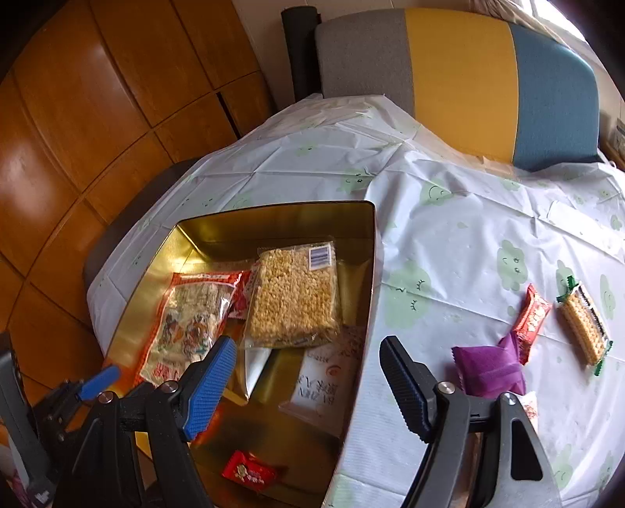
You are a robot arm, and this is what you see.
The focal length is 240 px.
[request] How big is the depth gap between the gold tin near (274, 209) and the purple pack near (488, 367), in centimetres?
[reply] 12.8
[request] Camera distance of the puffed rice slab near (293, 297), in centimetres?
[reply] 19.2
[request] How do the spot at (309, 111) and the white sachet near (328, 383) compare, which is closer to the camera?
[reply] white sachet near (328, 383)
